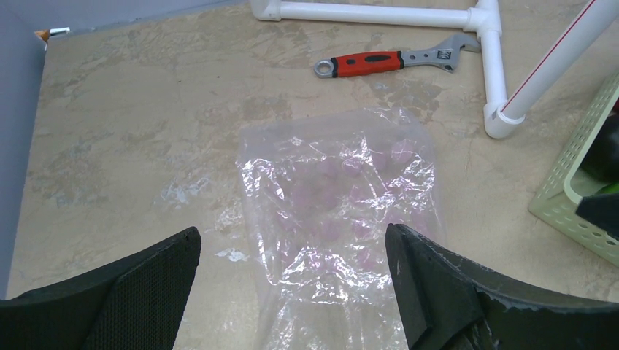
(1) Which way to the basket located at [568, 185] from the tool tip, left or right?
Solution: Looks like right.
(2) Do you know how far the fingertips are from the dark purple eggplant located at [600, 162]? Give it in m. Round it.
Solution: Around 0.41 m to the dark purple eggplant located at [600, 162].
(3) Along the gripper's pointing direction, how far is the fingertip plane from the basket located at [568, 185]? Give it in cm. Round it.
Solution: The basket located at [568, 185]: 12 cm.
